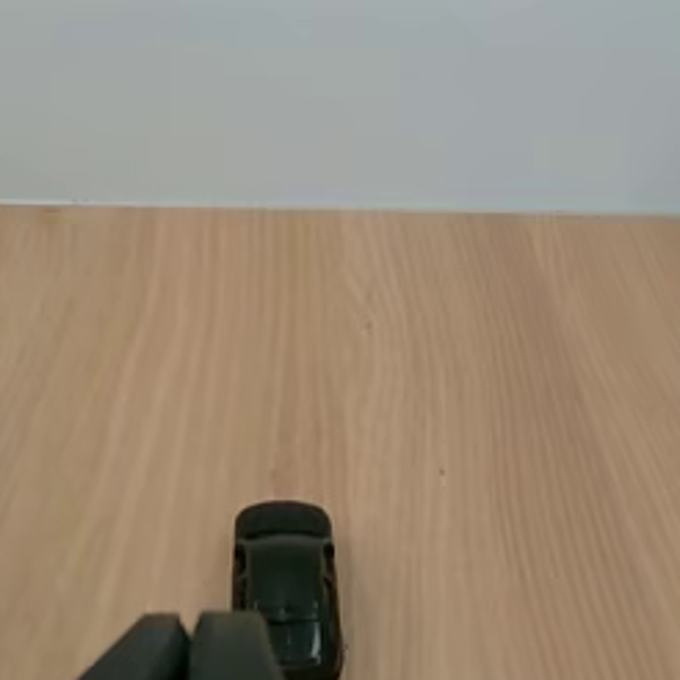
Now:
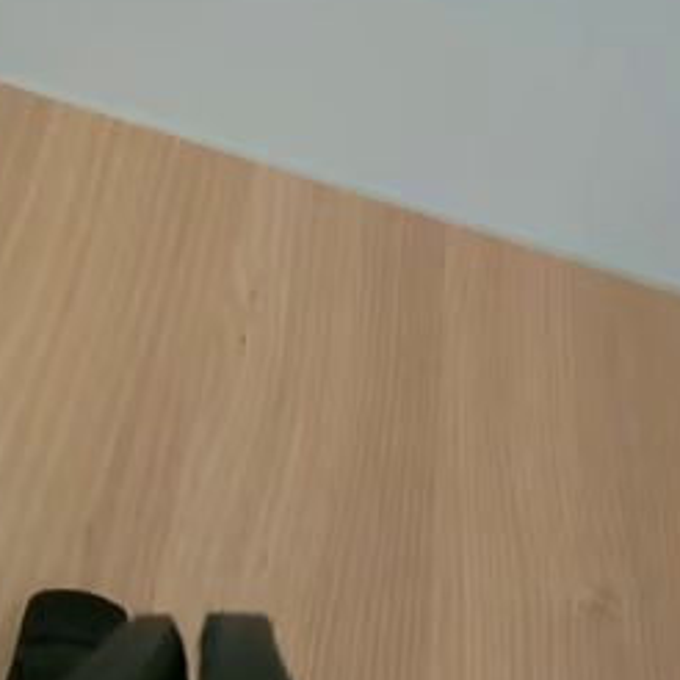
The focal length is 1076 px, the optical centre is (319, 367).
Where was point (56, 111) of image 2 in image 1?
[162, 214]
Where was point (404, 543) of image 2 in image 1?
[567, 434]
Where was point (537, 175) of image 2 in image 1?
[588, 143]
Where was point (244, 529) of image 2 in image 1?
[415, 450]
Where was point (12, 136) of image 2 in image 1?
[131, 237]
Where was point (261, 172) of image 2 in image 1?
[348, 216]
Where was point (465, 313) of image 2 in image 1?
[564, 270]
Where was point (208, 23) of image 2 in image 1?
[269, 94]
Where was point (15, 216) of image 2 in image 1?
[148, 286]
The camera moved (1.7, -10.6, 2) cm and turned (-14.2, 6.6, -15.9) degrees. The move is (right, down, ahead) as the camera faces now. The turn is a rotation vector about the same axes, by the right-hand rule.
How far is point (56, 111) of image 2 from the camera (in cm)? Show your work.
Match in image 1: (162, 214)
Lens distortion: small
Without the rotation = (162, 214) rotated by (14.2, -6.6, 15.9) degrees = (109, -138)
Disparity in y = -138 − 111 = -249 px
Pixels from centre = -138 − 367 = -505 px
Depth = (focal length × move down − pixels from centre × move ahead) ÷ disparity = (1076 × (-10.6) − (-505) × 2) ÷ (-249) = (-11405.6 − (-1010)) ÷ (-249) = -10395.6 ÷ (-249) = 41.7 cm
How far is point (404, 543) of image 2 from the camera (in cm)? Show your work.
Match in image 1: (567, 434)
Lens distortion: small
Without the rotation = (567, 434) rotated by (14.2, -6.6, 15.9) degrees = (451, 218)
Disparity in y = 218 − 543 = -325 px
Pixels from centre = 218 − 367 = -149 px
Depth = (focal length × move down − pixels from centre × move ahead) ÷ disparity = (1076 × (-10.6) − (-149) × 2) ÷ (-325) = (-11405.6 − (-298)) ÷ (-325) = -11107.6 ÷ (-325) = 34.2 cm
